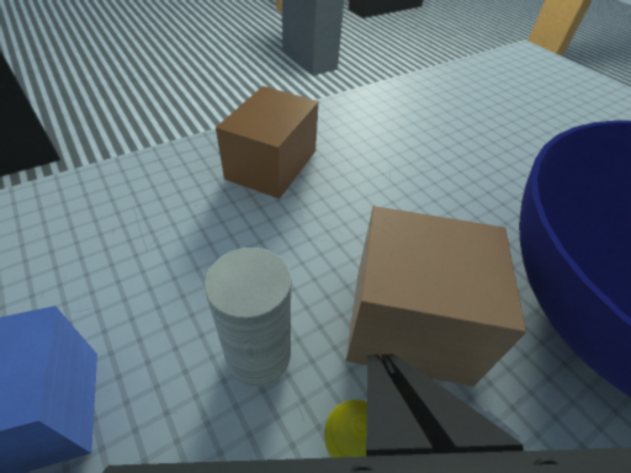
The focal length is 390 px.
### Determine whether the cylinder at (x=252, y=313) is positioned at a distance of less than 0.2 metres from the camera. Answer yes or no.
Yes.

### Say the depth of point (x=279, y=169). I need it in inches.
Around 10.2 inches.

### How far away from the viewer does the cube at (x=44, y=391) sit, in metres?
Around 0.141 metres.

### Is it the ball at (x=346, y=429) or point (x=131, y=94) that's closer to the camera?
The ball at (x=346, y=429).

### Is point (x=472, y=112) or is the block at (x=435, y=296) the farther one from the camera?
Point (x=472, y=112).

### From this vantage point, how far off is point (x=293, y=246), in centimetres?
Around 25.1 centimetres.

